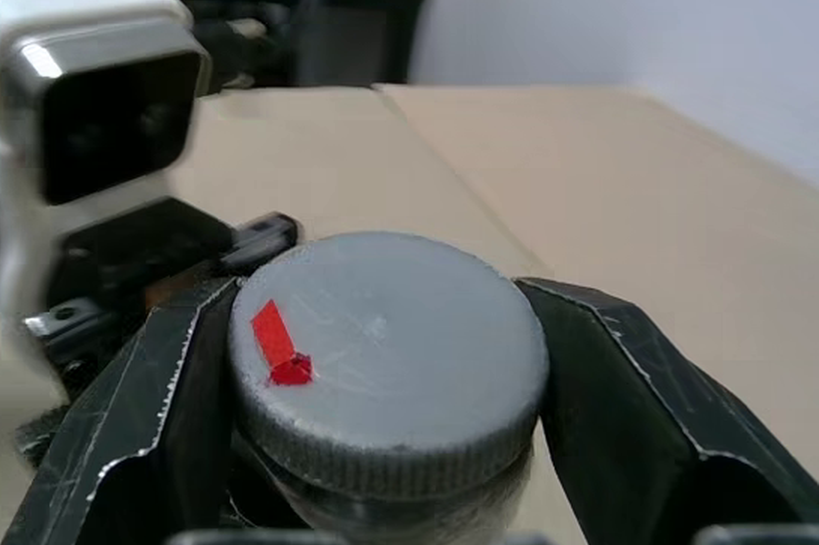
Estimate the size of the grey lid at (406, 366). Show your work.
Actual span ≈ 4.3 cm
Opposite edges: (233, 366), (547, 366)
Apparent span = 547 - 233 = 314 px
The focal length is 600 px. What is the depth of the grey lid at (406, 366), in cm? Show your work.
Distance from the camera = focal length * actual span / apparent span = 600 * 4.3 / 314 = 8.2 cm
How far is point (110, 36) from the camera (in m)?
0.13
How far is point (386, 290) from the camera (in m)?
0.09
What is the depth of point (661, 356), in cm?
6.8
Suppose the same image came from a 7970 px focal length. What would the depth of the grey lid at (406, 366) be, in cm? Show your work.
Distance from the camera = focal length * actual span / apparent span = 7970 * 4.3 / 314 = 109.1 cm
